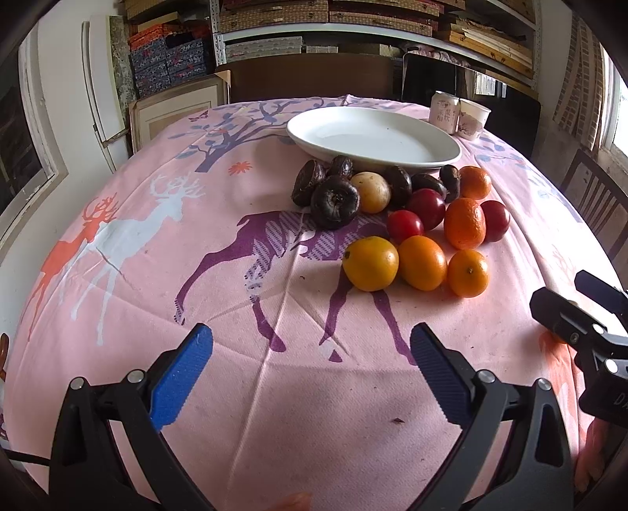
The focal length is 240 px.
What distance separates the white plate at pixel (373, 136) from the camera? Looks like 35.2 cm.
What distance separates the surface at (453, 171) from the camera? Looks like 21.0 cm.
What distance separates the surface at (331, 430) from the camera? Looks like 10.3 cm.
